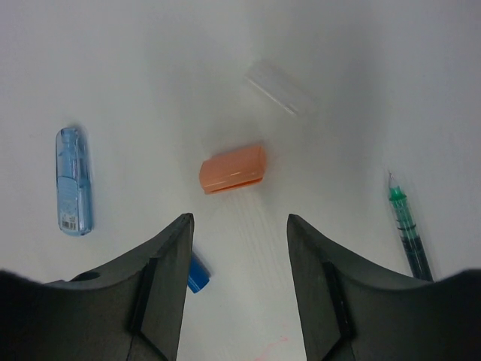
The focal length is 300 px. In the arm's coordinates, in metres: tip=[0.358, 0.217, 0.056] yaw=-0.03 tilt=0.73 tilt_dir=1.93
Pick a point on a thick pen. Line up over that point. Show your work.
Thick pen: pixel (406, 225)
Spot straight below the gripper: (263, 200)
Gap right in the image ≈ 0.084 m
Gap up in the image ≈ -0.007 m
Image right, in the arm's axes = (cos(yaw), sin(yaw)) = (cos(-0.03), sin(-0.03)) = (1.000, -0.030)
Image up, in the arm's axes = (-sin(yaw), cos(yaw)) = (0.030, 1.000)
Move = gap right × image right + gap up × image up = 0.084 × (1.000, -0.030) + (-0.007) × (0.030, 1.000) = (0.084, -0.010) m
Target = tip + move = (0.358, 0.217) + (0.084, -0.010) = (0.442, 0.207) m
Length of the move = √(0.084² + (-0.010)²) = 0.085 m
Lined up before the move (within 0.02 m)? 0.085 ≥ 0.02, so no
